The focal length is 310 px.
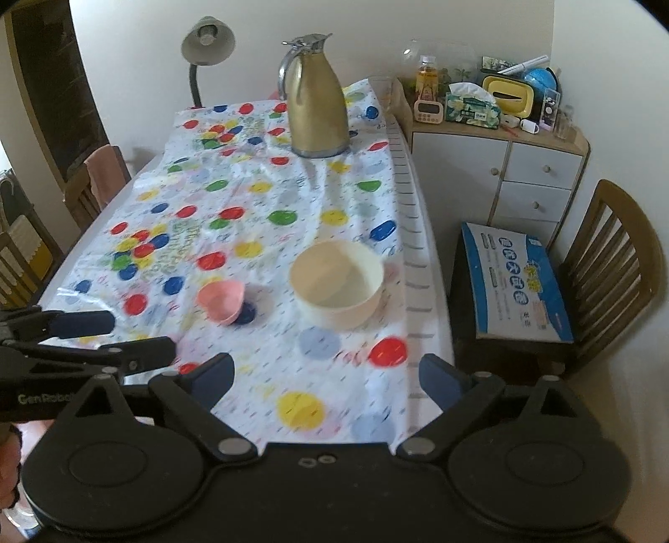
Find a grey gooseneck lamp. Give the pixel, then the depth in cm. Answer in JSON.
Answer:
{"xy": [207, 42], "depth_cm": 59.0}

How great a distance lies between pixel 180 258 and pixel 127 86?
104.6 cm

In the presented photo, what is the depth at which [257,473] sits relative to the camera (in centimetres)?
4.9

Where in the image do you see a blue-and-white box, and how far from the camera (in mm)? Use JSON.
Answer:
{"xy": [517, 280], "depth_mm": 767}

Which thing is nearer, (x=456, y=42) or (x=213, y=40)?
(x=213, y=40)

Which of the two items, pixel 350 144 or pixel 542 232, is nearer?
pixel 350 144

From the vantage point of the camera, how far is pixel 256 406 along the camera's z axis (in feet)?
1.056

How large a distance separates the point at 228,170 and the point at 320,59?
1.099 feet

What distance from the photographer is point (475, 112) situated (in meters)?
0.702

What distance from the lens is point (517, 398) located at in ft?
0.237

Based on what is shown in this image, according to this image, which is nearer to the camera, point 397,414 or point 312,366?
point 397,414

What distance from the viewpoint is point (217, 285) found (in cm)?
42.5

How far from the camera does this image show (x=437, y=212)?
0.922 metres

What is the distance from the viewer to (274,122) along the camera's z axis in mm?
819

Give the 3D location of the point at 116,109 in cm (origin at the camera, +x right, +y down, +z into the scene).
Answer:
(-92.9, -76.9, 96.8)

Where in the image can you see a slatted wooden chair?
(619, 272)

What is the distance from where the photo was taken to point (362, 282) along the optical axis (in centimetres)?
41.5

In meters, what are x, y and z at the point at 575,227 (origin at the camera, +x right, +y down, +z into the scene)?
(0.843, -0.194, 0.804)

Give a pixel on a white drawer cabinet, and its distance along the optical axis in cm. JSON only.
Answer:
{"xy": [498, 176], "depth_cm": 79.4}

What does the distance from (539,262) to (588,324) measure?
254 mm

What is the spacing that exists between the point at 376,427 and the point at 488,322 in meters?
0.528
